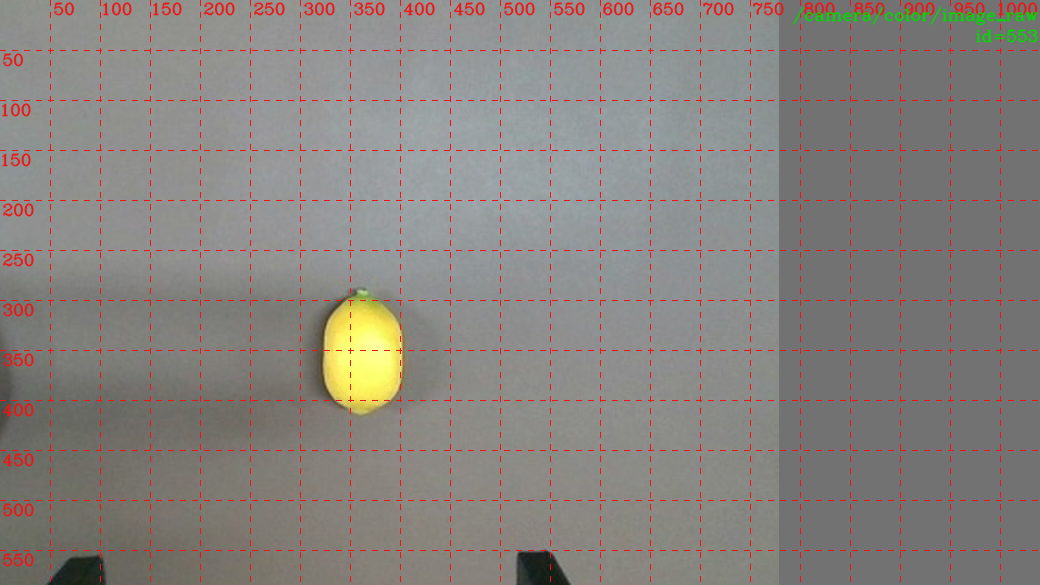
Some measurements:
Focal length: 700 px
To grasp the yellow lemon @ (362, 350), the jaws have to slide right.
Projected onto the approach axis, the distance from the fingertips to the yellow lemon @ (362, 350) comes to 13 inches.
